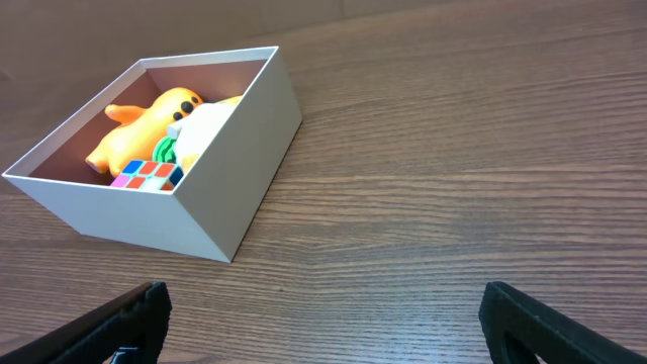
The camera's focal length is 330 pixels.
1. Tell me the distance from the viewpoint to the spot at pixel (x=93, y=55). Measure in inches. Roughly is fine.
27 inches
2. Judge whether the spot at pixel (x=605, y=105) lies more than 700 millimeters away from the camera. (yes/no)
no
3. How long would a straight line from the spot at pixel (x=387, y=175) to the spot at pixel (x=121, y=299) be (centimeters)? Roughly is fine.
25 centimeters
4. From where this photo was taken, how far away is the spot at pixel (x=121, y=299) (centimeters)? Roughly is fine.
8 centimeters
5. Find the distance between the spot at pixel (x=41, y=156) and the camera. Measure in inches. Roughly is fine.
12 inches
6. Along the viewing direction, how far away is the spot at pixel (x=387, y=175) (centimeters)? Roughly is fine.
30 centimeters
